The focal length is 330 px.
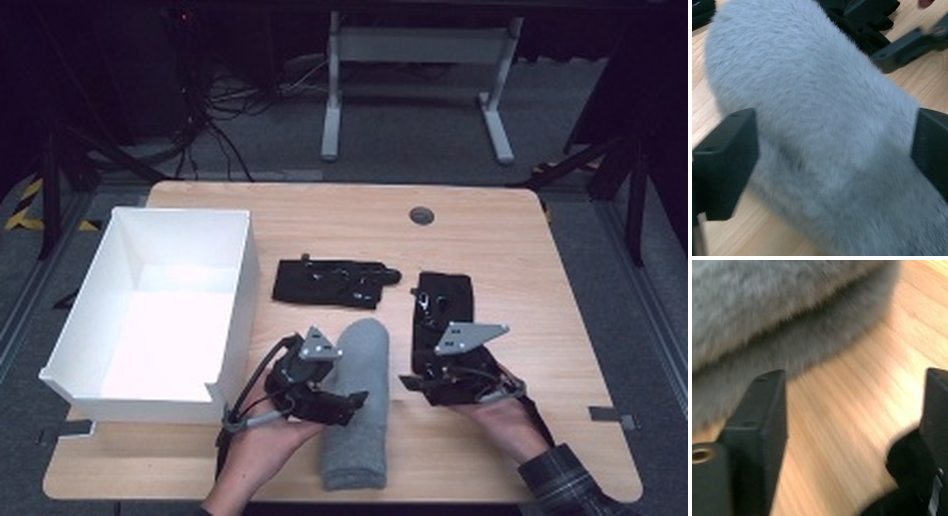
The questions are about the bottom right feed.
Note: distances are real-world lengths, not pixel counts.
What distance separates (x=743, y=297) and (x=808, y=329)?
0.122 ft

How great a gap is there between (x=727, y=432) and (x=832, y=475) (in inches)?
2.69

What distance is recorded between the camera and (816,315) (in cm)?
14.2

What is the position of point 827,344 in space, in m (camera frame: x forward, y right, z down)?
(0.151, 0.003, -0.020)

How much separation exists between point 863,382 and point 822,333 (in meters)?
0.028

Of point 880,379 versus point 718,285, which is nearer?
point 718,285

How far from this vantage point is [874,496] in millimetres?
124

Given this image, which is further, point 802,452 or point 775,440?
point 802,452

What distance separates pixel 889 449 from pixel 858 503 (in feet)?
0.077

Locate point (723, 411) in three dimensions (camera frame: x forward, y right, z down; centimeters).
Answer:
(14.1, -4.1, 1.0)

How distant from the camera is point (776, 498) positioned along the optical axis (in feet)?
0.416

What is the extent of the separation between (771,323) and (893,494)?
0.254 feet

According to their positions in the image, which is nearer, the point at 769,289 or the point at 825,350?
the point at 769,289

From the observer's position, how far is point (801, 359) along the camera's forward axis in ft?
0.492

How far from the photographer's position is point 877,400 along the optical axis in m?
0.143

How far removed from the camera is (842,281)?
129 mm

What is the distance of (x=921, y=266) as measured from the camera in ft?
0.592

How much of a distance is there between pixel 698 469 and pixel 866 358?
106 mm

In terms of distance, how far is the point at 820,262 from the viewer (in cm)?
11.7

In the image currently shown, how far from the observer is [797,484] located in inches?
5.06

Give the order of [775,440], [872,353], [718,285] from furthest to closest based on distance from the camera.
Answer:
1. [872,353]
2. [718,285]
3. [775,440]

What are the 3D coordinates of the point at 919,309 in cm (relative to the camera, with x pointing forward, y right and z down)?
(16.6, 5.1, -4.0)

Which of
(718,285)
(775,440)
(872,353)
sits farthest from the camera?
(872,353)
